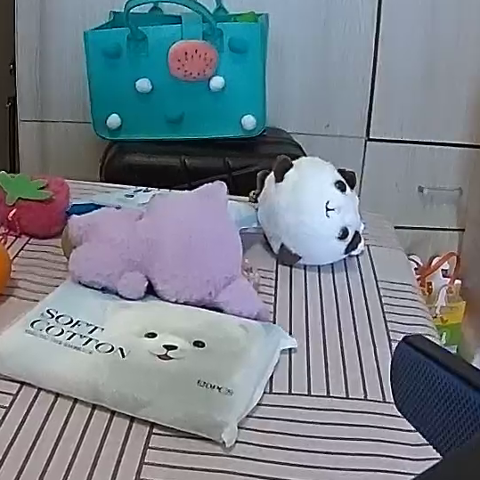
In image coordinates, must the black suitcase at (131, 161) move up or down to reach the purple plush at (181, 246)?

Down

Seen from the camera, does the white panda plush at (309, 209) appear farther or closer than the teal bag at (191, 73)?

Closer

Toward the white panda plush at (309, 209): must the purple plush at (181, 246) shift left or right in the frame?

Right

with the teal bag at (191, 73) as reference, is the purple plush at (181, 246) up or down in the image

Down

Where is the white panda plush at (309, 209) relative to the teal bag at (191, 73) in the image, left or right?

Right

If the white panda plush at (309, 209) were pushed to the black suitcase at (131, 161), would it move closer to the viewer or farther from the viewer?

Farther

